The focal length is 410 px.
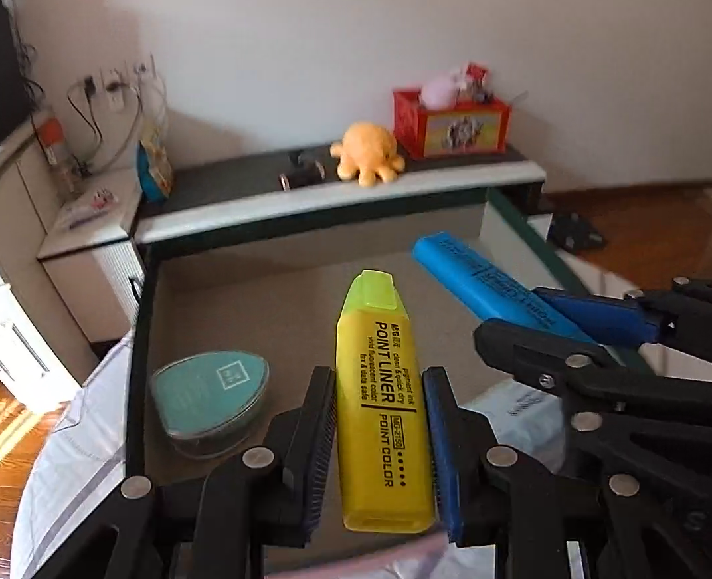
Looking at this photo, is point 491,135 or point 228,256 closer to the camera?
point 228,256

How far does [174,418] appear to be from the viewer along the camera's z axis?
0.200m

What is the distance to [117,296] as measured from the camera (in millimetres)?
995

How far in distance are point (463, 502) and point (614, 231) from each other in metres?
1.934

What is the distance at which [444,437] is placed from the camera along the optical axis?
0.083 meters

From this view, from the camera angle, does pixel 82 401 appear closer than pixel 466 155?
Yes

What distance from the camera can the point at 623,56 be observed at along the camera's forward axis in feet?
4.191

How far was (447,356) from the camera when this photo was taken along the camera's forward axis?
27.1cm

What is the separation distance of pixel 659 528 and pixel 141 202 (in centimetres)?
122.4

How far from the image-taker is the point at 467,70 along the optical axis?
1206 millimetres

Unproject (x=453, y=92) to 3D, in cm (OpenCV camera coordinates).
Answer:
(28.9, -58.6, 109.7)

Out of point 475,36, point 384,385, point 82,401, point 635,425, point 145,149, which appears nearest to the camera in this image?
point 635,425

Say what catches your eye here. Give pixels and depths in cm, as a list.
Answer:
- teal oval case [208, 391]: 21.6 cm
- shallow grey tray [226, 302]: 30.9 cm
- yellow highlighter [380, 402]: 10.4 cm
- blue highlighter [470, 274]: 15.9 cm

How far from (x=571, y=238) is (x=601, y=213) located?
0.380m

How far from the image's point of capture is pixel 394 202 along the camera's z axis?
31.6 cm

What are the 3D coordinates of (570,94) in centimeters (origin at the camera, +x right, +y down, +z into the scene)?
(87.1, -79.3, 136.4)

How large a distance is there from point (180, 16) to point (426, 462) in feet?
4.085

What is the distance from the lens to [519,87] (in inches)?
51.33
